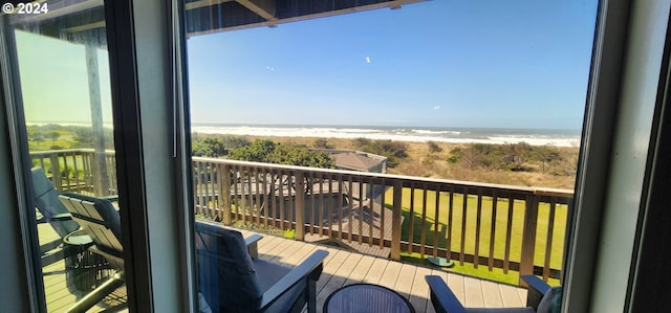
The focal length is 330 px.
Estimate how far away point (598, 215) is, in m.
1.671
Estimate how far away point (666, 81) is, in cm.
138.8
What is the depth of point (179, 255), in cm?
241.0
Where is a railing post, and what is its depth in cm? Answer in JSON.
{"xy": [528, 236], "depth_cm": 342.2}
